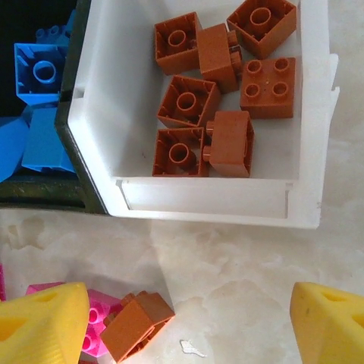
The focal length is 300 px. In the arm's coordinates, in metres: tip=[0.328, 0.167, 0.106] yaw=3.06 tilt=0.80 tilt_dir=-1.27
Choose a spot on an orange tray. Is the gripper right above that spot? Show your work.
Orange tray: pixel (203, 199)
Spot straight below the gripper: (245, 283)
Error right in the image ≈ -0.013 m
Error up in the image ≈ 0.044 m
Image right, in the arm's axes = (cos(yaw), sin(yaw)) = (cos(3.06), sin(3.06)) = (-0.997, 0.082)
Image up, in the arm's axes = (-sin(yaw), cos(yaw)) = (-0.082, -0.997)
Move = error right × image right + error up × image up = -0.013 × (-0.997, 0.082) + 0.044 × (-0.082, -0.997) = (0.009, -0.045) m
Target = tip + move = (0.328, 0.167) + (0.009, -0.045) = (0.337, 0.122) m
Length of the move = √(0.009² + (-0.045)²) = 0.046 m
Lined up (within 0.02 m)? 0.046 ≥ 0.02, so no
